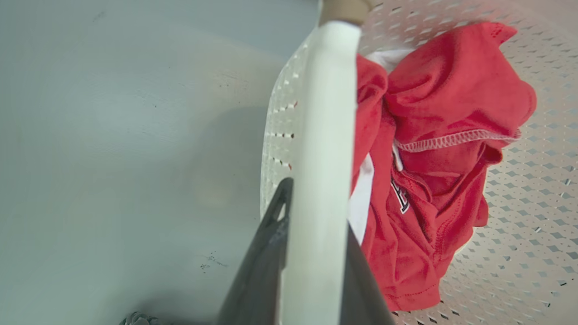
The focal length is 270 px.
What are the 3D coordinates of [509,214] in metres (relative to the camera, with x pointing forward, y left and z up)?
(0.253, -0.220, -0.052)

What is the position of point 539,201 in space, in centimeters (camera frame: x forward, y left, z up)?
(23.6, -23.6, -3.6)

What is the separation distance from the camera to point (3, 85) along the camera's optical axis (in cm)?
29.2

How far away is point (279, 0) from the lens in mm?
341

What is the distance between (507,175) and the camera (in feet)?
0.828

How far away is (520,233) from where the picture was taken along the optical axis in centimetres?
24.8

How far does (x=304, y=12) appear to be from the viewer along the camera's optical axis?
0.350 meters

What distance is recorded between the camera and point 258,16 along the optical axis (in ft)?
1.114

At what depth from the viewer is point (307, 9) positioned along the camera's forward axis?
35.0 cm

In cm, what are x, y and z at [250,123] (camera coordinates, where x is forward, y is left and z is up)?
(36.0, 4.9, 5.0)

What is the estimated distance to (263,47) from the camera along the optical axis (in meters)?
0.348

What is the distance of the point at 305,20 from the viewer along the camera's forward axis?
353 mm
